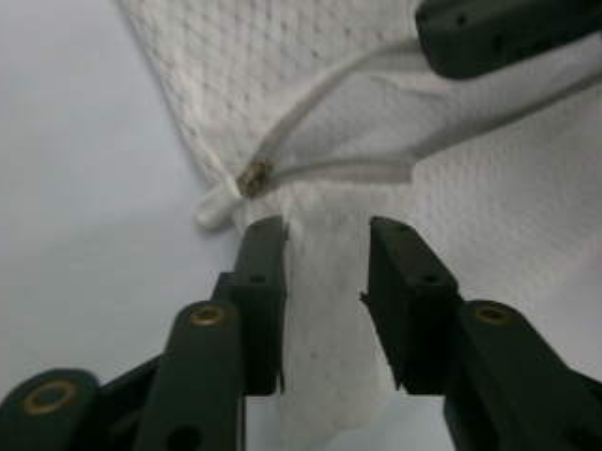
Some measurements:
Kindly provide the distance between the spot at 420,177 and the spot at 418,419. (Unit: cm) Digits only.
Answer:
9.0
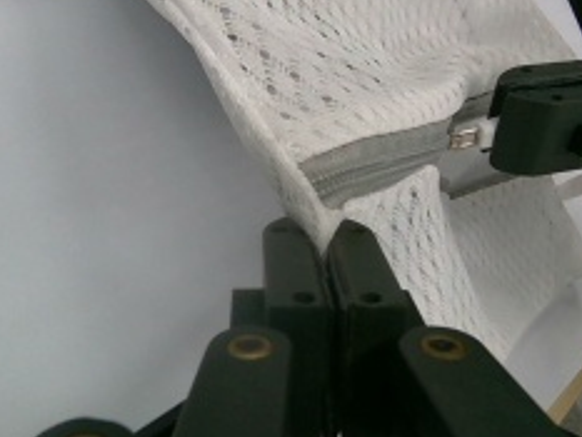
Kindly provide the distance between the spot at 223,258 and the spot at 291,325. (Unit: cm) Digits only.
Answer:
10.2
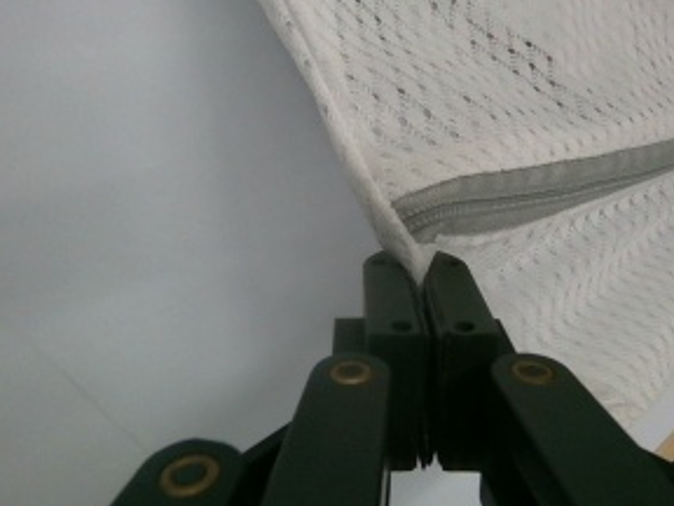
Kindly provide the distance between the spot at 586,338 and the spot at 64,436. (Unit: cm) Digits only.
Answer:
17.6
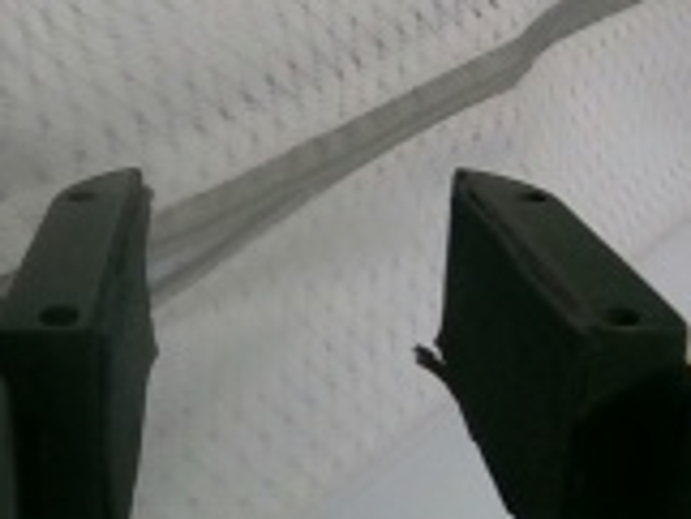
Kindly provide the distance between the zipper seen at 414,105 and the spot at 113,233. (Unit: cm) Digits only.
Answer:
12.9
